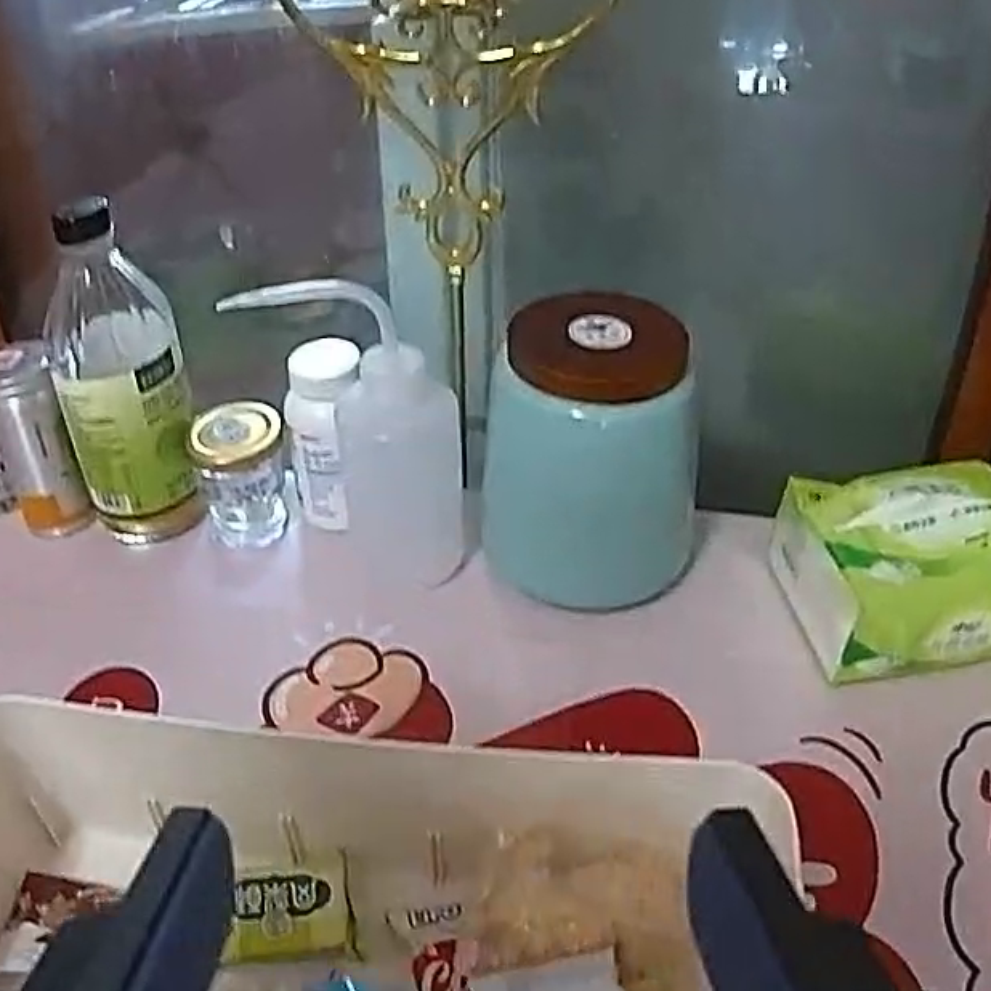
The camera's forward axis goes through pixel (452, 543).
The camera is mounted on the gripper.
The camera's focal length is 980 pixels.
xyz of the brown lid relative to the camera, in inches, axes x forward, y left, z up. 17.4, -2.6, 4.0
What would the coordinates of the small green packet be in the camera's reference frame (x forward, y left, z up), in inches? 14.5, 2.6, -5.2
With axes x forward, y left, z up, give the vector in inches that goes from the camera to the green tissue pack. 17.0, -8.5, 0.1
